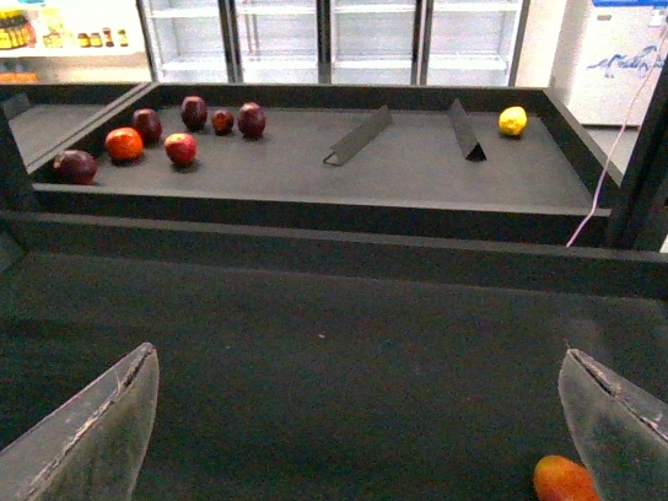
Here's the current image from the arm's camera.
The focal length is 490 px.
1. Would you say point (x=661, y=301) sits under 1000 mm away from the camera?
yes
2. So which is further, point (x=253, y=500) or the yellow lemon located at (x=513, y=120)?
the yellow lemon located at (x=513, y=120)
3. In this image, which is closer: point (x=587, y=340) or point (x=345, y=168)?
point (x=587, y=340)
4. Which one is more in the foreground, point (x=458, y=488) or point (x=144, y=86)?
point (x=458, y=488)
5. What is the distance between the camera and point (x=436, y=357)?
about 672 mm
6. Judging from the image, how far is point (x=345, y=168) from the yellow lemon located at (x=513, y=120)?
about 507 mm
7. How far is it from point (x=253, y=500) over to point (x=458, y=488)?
about 213 mm
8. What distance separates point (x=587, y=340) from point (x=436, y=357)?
about 223 mm
